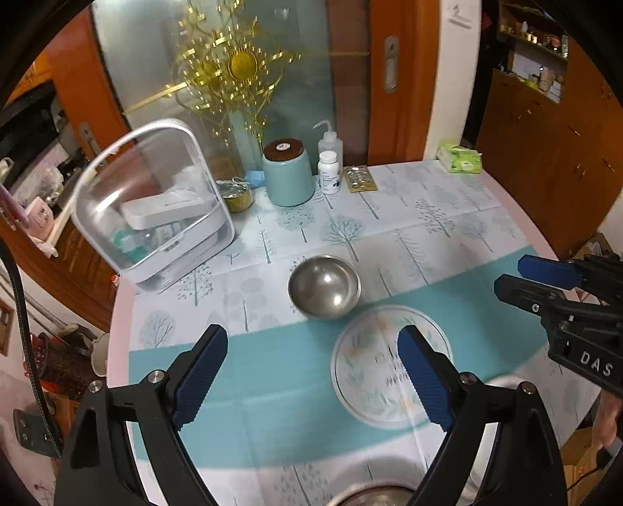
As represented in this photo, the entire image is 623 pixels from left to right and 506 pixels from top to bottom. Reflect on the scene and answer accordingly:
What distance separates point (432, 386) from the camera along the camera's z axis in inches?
2.89

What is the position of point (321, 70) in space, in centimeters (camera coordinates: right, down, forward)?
(2.8, -46.1, 43.2)

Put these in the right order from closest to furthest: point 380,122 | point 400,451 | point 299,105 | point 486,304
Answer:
1. point 400,451
2. point 486,304
3. point 299,105
4. point 380,122

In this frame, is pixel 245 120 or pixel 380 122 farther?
pixel 380 122

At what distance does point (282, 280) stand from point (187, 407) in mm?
379

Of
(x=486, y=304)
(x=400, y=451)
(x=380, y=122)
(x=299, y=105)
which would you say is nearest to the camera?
(x=400, y=451)

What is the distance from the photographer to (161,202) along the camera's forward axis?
0.362m

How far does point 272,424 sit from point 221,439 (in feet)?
0.296

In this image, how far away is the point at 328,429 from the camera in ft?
0.951

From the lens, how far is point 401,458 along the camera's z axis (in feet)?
0.813

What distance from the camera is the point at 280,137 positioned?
545mm

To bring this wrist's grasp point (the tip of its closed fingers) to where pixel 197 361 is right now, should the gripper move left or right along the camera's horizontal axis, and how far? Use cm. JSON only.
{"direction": "left", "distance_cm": 4.3}

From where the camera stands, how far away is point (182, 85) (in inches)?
14.38

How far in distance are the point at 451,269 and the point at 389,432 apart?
327mm

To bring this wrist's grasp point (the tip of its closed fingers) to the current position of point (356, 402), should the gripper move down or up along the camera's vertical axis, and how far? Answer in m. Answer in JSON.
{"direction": "down", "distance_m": 0.172}

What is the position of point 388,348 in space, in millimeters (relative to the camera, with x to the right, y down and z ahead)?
(125, 136, 353)

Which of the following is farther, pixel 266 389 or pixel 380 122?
pixel 380 122

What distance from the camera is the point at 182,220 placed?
38.0 cm

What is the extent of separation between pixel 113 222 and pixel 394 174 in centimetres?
67.1

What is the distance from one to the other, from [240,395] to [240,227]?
0.360m

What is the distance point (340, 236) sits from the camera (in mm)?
491

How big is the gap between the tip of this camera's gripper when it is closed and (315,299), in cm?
25.6

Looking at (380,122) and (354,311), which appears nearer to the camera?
(354,311)

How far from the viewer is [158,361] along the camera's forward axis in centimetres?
36.0

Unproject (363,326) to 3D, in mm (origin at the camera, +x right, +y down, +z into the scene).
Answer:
(88, 103, 380)

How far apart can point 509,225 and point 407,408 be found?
539 millimetres

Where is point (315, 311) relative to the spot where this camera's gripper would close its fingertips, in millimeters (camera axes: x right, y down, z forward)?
(8, 37, 232)
